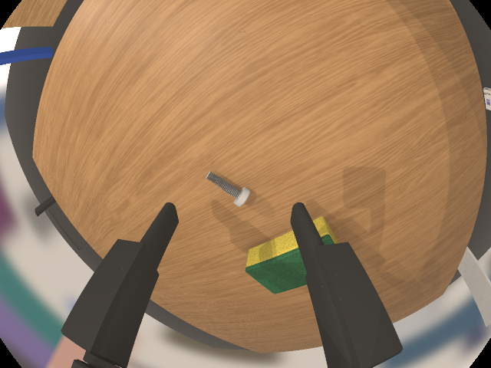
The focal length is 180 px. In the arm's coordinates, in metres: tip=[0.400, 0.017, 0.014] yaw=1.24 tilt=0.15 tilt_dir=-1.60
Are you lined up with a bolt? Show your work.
Bolt: pixel (230, 188)
Going straight down, the gripper lands at: (240, 192)
Error right in the image ≈ -0.009 m
Error up in the image ≈ 0.003 m
Image right, in the arm's axes = (cos(yaw), sin(yaw)) = (cos(1.24), sin(1.24)) = (0.325, 0.946)
Image up, in the arm's axes = (-sin(yaw), cos(yaw)) = (-0.946, 0.325)
Move = error right × image right + error up × image up = -0.009 × (0.325, 0.946) + 0.003 × (-0.946, 0.325) = (-0.006, -0.008) m
New position = tip + move = (0.400, 0.017) + (-0.006, -0.008) = (0.394, 0.009) m
Distance to move = √((-0.006)² + (-0.008)²) = 0.010 m
Lined up (within 0.02 m)? 0.010 < 0.02, so yes
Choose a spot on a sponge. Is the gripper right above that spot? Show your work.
Sponge: pixel (283, 260)
Going straight down, the gripper lands at: (240, 192)
Error right in the image ≈ 0.048 m
Error up in the image ≈ -0.063 m
Image right, in the arm's axes = (cos(yaw), sin(yaw)) = (cos(1.24), sin(1.24)) = (0.325, 0.946)
Image up, in the arm's axes = (-sin(yaw), cos(yaw)) = (-0.946, 0.325)
Move = error right × image right + error up × image up = 0.048 × (0.325, 0.946) + (-0.063) × (-0.946, 0.325) = (0.075, 0.025) m
New position = tip + move = (0.400, 0.017) + (0.075, 0.025) = (0.475, 0.042) m
Distance to move = √(0.075² + 0.025²) = 0.079 m
Lined up (within 0.02 m)? 0.079 ≥ 0.02, so no
